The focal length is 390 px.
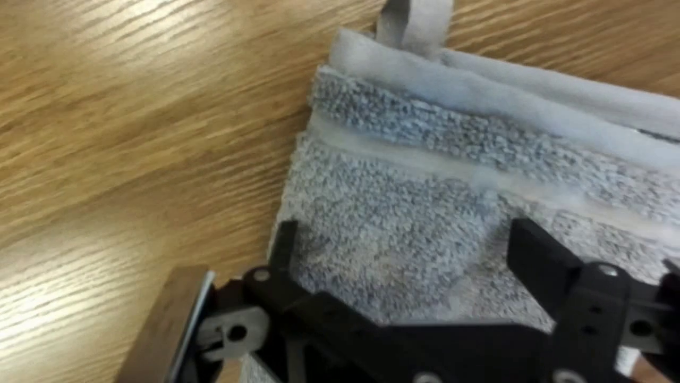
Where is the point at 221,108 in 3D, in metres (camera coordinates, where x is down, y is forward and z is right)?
(-0.035, 0.159, -0.049)

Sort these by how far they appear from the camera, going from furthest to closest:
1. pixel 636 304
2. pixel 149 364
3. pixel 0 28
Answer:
pixel 0 28 > pixel 636 304 > pixel 149 364

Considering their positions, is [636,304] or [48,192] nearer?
[636,304]

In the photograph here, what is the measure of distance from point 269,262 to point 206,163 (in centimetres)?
6.3

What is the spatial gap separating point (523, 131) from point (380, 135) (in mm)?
54

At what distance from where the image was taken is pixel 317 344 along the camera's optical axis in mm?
85

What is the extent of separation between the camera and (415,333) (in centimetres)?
9.2

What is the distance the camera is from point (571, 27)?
15.3 centimetres

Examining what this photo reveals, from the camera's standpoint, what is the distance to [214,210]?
0.173 metres

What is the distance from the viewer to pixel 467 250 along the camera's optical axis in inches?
6.33

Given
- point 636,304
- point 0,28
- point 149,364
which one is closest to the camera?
point 149,364

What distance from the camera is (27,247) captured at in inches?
6.94

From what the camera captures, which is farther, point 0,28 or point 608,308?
point 0,28

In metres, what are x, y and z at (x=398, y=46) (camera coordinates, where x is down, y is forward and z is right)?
(-0.056, 0.149, 0.021)

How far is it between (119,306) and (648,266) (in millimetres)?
233

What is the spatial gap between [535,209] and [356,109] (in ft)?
0.270

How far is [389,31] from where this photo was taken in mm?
149

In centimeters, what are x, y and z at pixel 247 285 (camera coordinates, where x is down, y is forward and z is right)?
(2.6, 11.0, -2.7)

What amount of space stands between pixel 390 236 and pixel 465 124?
0.175 feet

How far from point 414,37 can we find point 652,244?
0.408ft

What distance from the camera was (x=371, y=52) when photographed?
14.7 cm

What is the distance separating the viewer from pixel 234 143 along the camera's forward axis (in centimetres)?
16.4

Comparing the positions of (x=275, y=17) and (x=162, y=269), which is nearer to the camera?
(x=275, y=17)
